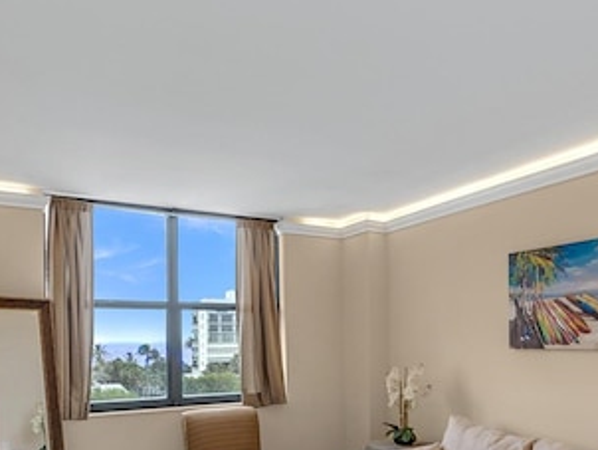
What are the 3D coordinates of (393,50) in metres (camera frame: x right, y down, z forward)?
(0.37, -0.66, 2.39)

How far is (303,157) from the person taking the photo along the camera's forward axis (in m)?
3.70

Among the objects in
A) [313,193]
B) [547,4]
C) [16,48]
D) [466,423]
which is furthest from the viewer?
[313,193]

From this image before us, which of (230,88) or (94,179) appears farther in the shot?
(94,179)

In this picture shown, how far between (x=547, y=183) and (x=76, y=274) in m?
3.46

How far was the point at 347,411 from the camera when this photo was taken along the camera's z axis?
543 cm

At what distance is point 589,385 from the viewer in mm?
3338

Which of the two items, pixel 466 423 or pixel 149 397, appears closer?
pixel 466 423

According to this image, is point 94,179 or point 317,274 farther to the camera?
point 317,274

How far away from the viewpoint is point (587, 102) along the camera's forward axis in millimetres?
2848

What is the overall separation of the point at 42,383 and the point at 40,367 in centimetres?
12

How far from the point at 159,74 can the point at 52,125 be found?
0.93 m

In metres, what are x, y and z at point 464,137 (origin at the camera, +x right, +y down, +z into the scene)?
(0.94, -0.47, 3.36)

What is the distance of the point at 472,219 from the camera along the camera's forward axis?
14.5 ft

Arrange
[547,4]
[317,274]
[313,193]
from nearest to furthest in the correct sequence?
[547,4]
[313,193]
[317,274]

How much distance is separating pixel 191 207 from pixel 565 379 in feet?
10.4

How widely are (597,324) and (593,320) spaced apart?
1.4 inches

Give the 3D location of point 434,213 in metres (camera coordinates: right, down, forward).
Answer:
(1.12, -0.07, 4.77)

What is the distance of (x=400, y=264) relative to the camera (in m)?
5.20

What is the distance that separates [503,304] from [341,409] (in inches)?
85.0

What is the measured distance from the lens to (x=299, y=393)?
527 cm

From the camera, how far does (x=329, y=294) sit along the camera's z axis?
5.58 meters

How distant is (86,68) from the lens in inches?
101
